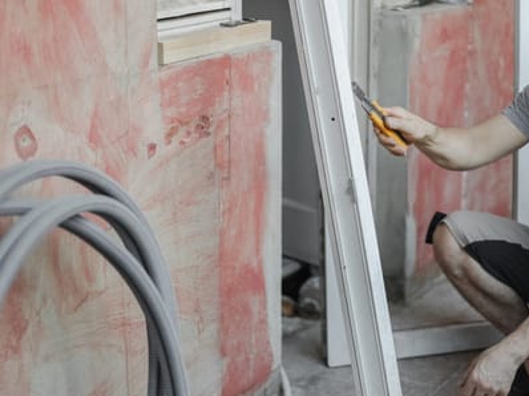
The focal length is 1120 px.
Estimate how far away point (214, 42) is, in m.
2.619
